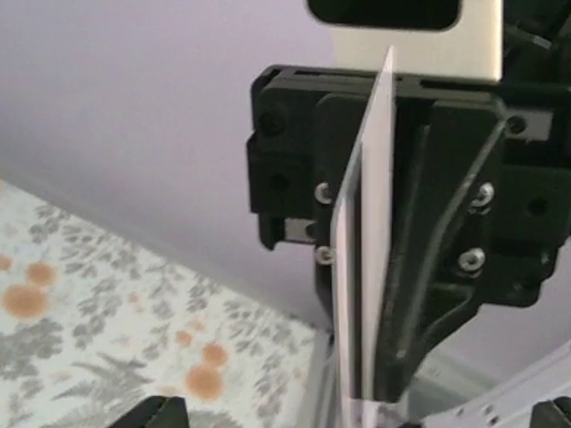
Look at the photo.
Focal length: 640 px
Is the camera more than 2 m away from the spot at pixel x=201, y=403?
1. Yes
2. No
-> 2. No
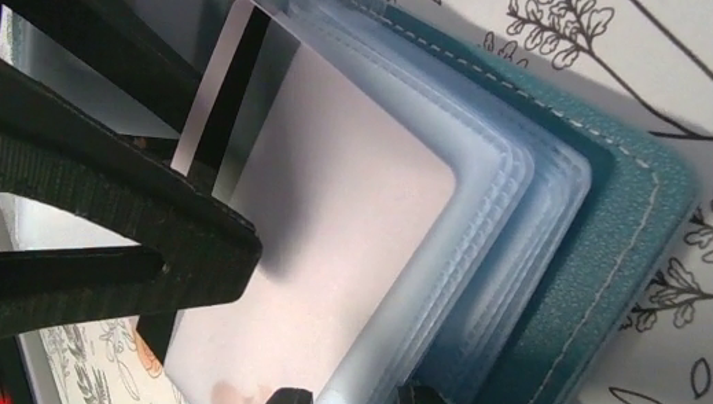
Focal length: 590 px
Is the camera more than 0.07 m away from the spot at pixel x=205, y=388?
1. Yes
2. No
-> 1. Yes
